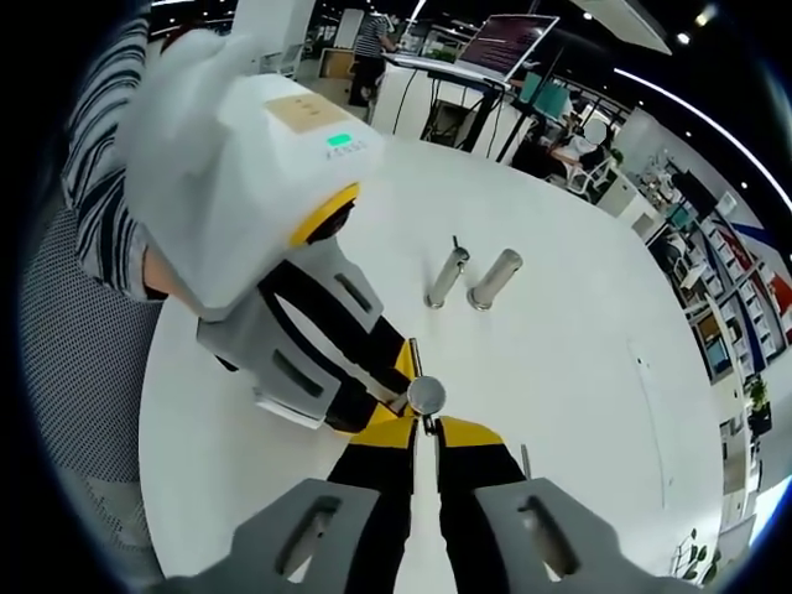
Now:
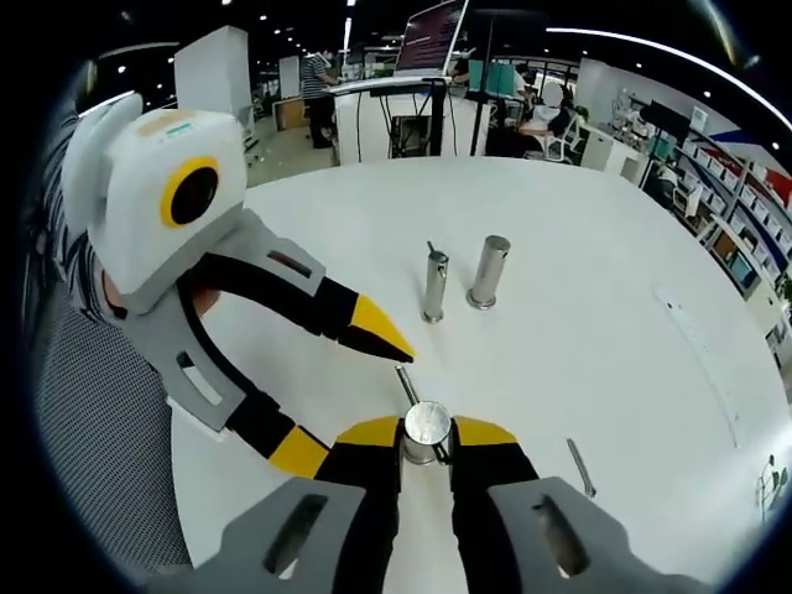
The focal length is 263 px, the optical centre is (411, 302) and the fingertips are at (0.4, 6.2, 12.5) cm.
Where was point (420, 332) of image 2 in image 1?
[421, 313]
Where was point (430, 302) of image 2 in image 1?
[436, 289]
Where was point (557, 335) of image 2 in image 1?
[537, 353]
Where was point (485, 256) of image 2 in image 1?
[498, 265]
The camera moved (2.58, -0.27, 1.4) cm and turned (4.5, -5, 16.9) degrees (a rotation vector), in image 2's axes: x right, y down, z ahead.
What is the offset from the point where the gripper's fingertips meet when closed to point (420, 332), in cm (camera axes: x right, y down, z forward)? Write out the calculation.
Match in image 1: (421, 313)
Lens distortion: small
Corrected for the turn = (421, 313) rotated by (-4.5, 5, -16.9) degrees = (450, 327)
Parallax in x = 450 - 420 = 30 px
Pixels from centre = 450 - 411 = 39 px
Depth = (focal length * move right - pixels from centre * move ahead) / parallax = (263 * 2.58 - 39 * 1.4) / 30 = (678.54 - 54.6) / 30 = 623.94 / 30 = 20.8 cm
Right of the camera = (x - centre x) * depth / focal length = (420 - 411) * 20.8 / 263 = 0.7 cm
Down from the camera = (y - centre y) * depth / focal length = (332 - 302) * 20.8 / 263 = 2.4 cm
Offset = (right, down, depth) - fingertips = (0.7, 2.4, 20.8) - (0.4, 6.2, 12.5) = (0.3, -3.8, 8.3) cm
Between the fingers? no
